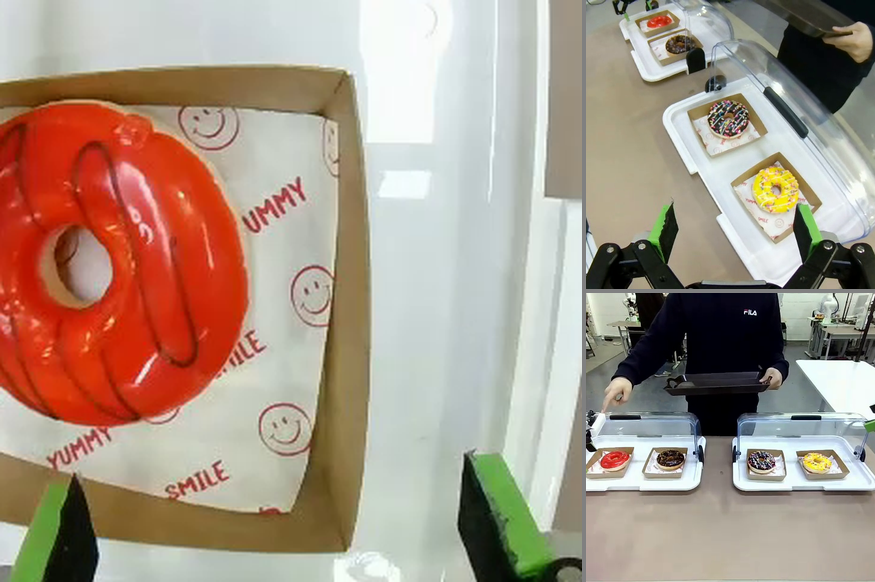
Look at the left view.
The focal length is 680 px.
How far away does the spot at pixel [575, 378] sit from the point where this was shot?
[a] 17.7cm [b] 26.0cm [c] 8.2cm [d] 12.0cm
[a]
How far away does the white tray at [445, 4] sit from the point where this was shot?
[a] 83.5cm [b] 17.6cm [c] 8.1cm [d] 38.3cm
[b]
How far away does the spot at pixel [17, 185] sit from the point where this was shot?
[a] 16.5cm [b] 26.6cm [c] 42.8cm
[a]
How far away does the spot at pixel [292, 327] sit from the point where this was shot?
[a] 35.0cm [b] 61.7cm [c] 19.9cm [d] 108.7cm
[c]
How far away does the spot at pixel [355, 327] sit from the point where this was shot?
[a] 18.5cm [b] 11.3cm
[a]
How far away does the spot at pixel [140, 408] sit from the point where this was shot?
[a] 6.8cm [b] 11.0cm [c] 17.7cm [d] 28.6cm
[c]
